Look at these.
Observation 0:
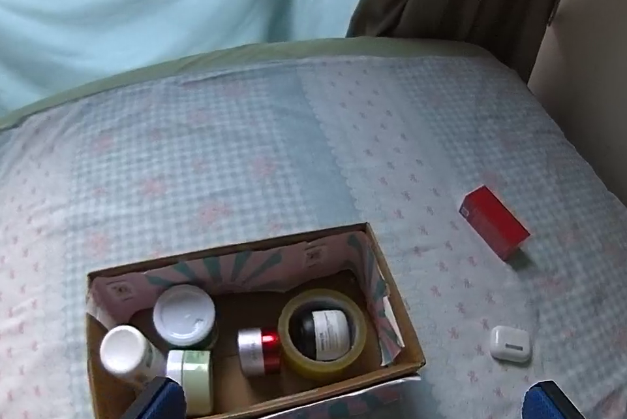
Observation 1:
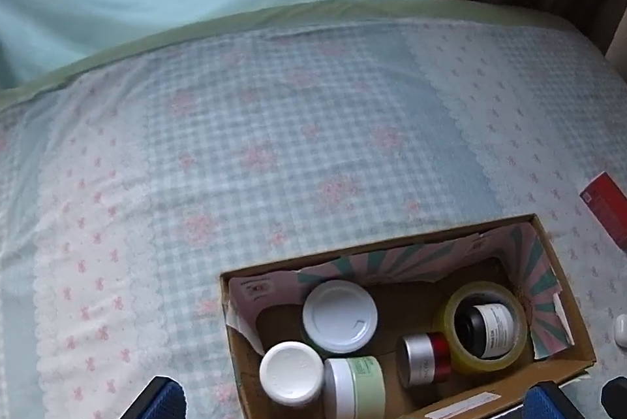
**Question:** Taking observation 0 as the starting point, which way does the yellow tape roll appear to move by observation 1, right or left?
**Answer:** right

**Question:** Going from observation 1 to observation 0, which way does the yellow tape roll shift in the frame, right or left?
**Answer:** left

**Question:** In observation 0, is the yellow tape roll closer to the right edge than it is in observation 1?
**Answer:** no

